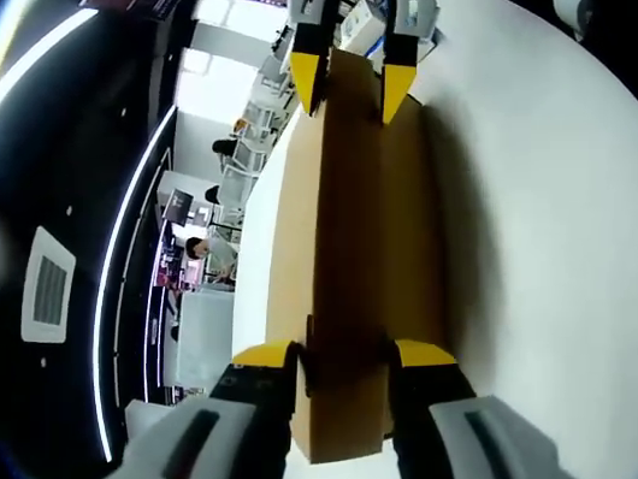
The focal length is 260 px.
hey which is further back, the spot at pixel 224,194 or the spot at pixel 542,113 spot at pixel 224,194
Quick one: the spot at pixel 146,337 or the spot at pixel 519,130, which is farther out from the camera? spot at pixel 146,337
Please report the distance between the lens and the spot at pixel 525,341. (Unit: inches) 4.3
